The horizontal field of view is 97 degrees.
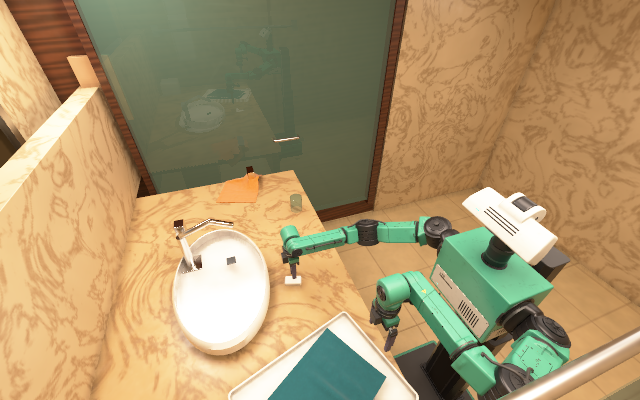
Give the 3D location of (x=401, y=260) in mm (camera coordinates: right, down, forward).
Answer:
(708, 526, 2469)

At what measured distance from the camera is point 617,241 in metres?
2.180

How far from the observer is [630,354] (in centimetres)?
43.2

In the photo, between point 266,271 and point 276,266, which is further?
point 276,266

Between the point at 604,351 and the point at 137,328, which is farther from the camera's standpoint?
the point at 137,328

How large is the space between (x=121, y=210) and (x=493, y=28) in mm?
2839

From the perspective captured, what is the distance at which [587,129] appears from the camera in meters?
2.214

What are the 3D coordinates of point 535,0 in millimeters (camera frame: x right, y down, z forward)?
(1649, -1527, 2174)

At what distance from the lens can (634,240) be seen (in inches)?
82.03

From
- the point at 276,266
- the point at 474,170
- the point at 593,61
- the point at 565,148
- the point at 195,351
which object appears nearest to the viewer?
the point at 195,351

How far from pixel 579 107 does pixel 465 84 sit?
0.862 m

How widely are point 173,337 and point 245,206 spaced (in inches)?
31.16

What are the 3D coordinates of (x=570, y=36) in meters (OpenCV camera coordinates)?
(1.935, -1.263, 2.194)

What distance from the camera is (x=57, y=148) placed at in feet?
3.428

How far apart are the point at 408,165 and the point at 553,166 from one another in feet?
4.020

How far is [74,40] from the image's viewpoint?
1.435 m

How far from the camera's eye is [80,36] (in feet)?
4.450

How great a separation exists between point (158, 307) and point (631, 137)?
10.126 feet

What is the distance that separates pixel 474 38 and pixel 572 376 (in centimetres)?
247.0

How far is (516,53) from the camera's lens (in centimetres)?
240.8

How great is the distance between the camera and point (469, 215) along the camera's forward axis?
294.5 cm

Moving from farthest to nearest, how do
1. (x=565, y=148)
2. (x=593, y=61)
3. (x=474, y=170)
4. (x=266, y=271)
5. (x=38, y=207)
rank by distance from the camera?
1. (x=474, y=170)
2. (x=565, y=148)
3. (x=593, y=61)
4. (x=266, y=271)
5. (x=38, y=207)

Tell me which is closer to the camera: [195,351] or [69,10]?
[195,351]
